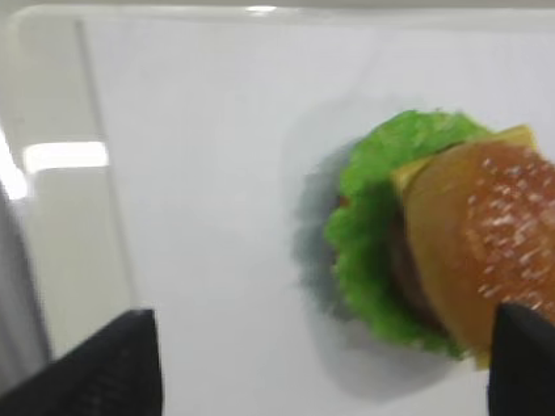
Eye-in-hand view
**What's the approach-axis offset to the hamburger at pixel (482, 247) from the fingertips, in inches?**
About 4.6in.

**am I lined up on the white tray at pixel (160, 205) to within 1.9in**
No.

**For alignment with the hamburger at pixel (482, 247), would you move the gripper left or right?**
Right.

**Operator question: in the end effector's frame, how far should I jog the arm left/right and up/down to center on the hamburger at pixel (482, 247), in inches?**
Right 2.4in, down 0.9in.

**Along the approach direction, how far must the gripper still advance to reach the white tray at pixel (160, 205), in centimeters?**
About 14.1cm.

